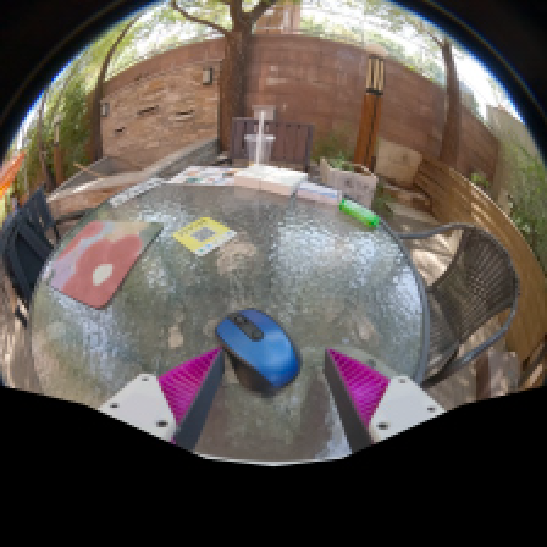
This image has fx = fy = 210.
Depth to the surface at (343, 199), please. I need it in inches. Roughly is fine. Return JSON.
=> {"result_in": 17}
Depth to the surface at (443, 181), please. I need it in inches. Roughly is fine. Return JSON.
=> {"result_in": 82}
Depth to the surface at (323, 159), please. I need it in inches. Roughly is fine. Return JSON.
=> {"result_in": 66}
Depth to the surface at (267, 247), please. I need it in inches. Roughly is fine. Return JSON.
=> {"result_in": 13}
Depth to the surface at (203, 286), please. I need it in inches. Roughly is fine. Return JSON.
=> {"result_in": 10}
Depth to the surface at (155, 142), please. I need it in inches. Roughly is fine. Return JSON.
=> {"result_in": 103}
